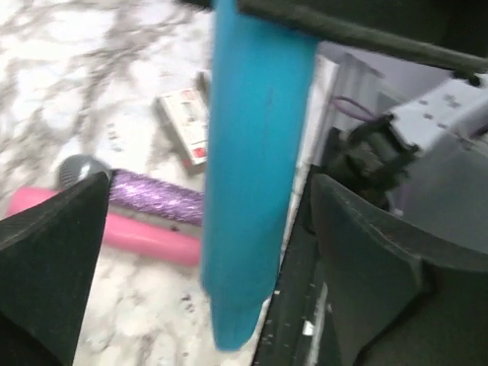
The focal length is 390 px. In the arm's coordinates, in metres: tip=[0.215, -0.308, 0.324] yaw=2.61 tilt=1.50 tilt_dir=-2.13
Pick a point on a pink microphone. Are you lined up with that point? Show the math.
Pink microphone: pixel (123, 233)
Spot straight below the gripper: (209, 183)
Offset right in the picture ≈ -0.004 m
Offset up in the picture ≈ 0.079 m (measured parallel to the ground, though from here the point appears below the landing spot)
Picture right, in the arm's axes = (cos(yaw), sin(yaw)) = (cos(2.61), sin(2.61)) = (-0.862, 0.507)
Picture up, in the arm's axes = (-sin(yaw), cos(yaw)) = (-0.507, -0.862)
Move = offset right * picture right + offset up * picture up = -0.004 * (-0.862, 0.507) + 0.079 * (-0.507, -0.862) = (-0.037, -0.070) m
Goal = tip + move = (0.215, -0.308) + (-0.037, -0.070) = (0.178, -0.378) m
Length of the move = sqrt((-0.037)^2 + (-0.070)^2) = 0.079 m
Lined up (within 0.02 m)? 0.079 >= 0.02, so no
